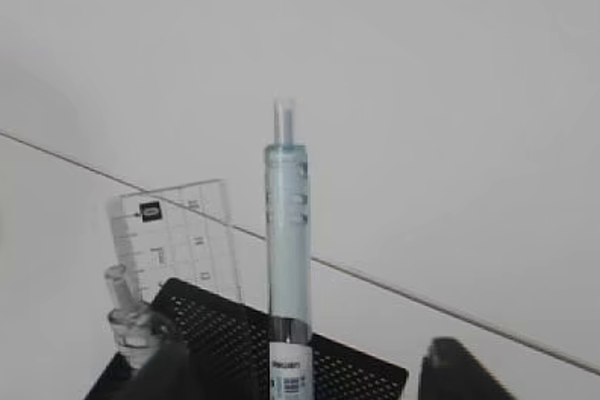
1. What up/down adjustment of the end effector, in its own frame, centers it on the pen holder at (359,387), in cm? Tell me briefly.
It's 5.7 centimeters down in the gripper's frame.
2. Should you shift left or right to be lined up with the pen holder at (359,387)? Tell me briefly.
The pen holder is positioned to the gripper's right.
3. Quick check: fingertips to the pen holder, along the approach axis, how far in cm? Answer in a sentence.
Counting only the direction the gripper points, the pen holder is ahead of the jaw tips by 6.6 centimeters.
